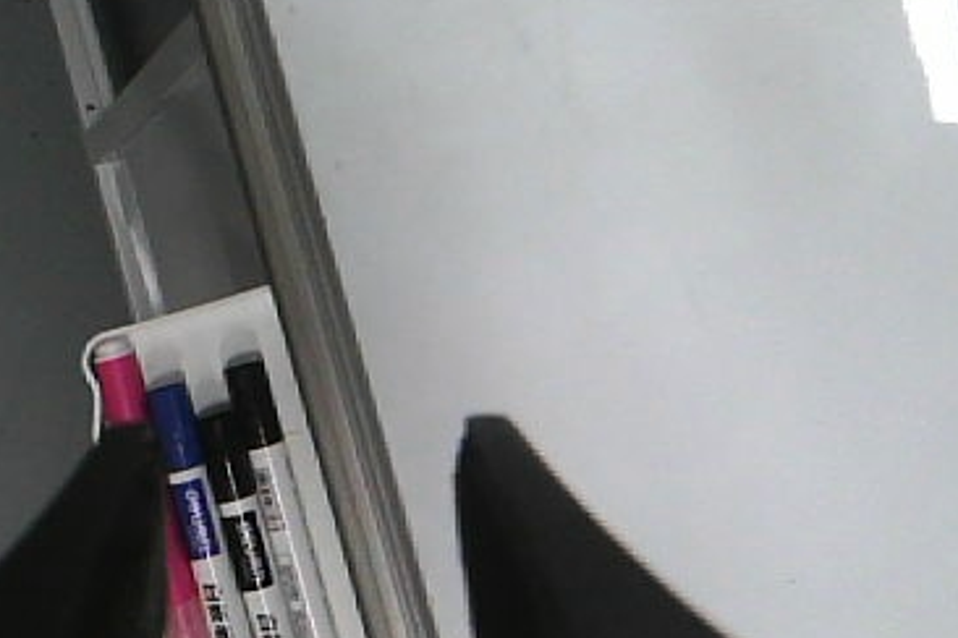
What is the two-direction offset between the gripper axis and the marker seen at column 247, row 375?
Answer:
2.5 centimetres left, then 17.3 centimetres down
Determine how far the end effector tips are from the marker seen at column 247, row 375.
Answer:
Around 36.9 centimetres
